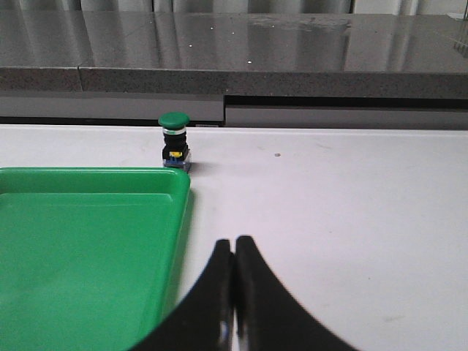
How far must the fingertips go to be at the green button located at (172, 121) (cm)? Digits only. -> 34.3
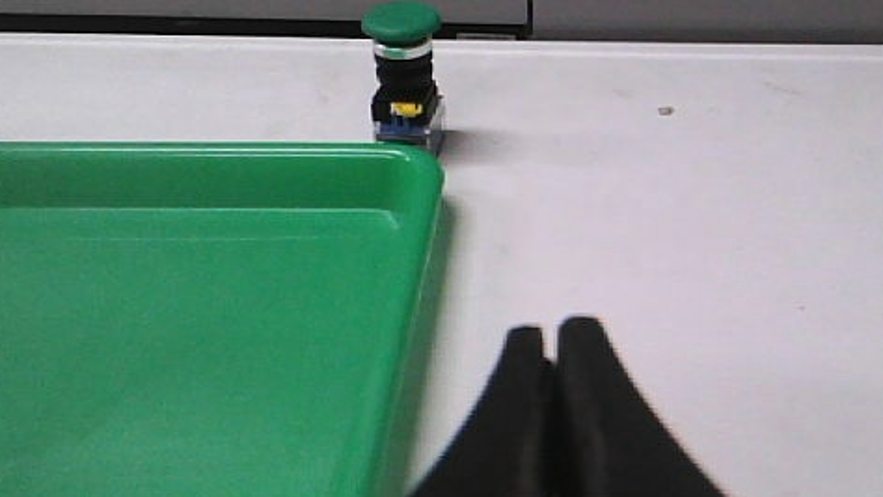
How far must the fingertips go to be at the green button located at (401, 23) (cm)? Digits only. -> 34.3
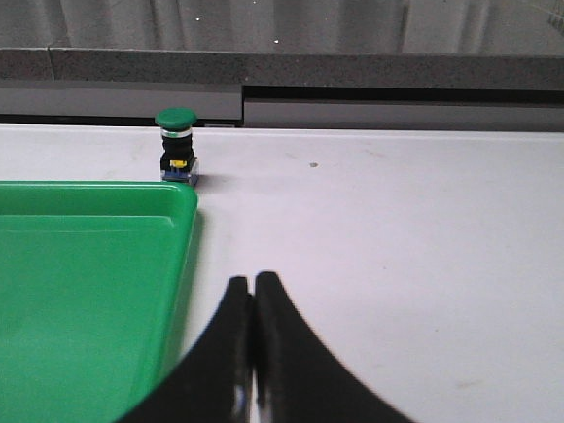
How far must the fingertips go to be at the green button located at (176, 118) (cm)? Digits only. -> 34.2
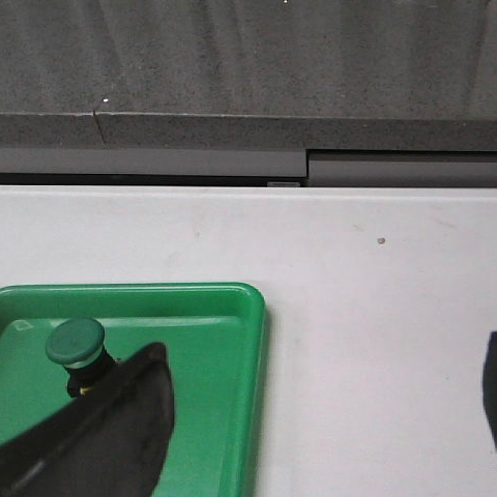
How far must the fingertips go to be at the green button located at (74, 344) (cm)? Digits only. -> 29.3
